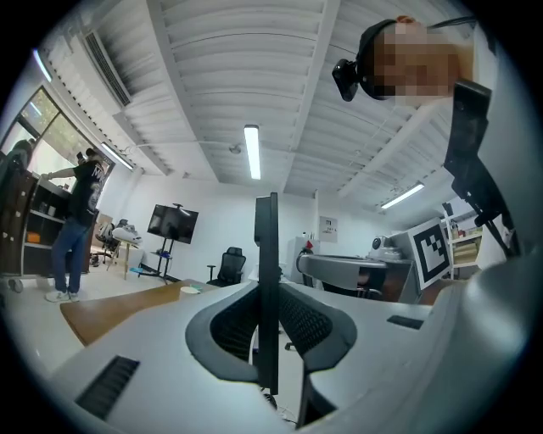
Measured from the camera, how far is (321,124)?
1621 millimetres

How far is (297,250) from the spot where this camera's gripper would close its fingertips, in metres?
2.291

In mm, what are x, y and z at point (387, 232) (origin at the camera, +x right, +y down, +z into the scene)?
(3585, 555, 3154)

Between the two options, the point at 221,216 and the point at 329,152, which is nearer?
the point at 329,152

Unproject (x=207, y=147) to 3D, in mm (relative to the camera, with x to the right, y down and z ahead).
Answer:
(-1349, -1427, 2332)

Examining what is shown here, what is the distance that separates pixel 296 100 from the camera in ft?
4.439

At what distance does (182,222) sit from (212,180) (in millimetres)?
1445

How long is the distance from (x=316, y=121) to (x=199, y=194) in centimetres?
315.1

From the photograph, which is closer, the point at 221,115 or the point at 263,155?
the point at 221,115

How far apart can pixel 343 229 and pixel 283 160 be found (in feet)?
7.139

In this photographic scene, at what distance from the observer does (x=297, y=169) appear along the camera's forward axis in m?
2.696

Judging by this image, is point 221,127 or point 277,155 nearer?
point 221,127

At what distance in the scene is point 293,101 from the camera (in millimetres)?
1373

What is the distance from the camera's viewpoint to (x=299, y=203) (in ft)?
10.799

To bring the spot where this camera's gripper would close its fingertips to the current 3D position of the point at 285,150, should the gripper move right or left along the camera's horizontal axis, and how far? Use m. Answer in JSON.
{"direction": "right", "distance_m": 0.216}

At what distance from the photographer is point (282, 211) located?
317.1 cm

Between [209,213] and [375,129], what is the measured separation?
3.768 m

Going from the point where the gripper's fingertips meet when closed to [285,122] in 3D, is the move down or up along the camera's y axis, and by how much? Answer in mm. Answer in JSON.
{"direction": "up", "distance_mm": 1480}

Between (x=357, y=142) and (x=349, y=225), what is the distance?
202.7 cm

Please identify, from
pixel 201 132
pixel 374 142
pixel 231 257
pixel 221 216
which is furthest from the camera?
pixel 221 216

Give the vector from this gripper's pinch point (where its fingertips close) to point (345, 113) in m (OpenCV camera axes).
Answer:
(1.029, -1.485, 1.250)

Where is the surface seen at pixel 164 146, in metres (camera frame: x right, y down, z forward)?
(-2.607, -1.670, 2.328)

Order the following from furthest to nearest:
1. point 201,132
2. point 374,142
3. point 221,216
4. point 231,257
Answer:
point 221,216 → point 231,257 → point 201,132 → point 374,142

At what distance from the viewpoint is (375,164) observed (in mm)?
1903

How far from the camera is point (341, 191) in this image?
121.76 inches

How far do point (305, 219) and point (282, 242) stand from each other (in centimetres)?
85.0

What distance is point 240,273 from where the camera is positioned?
216.1 centimetres
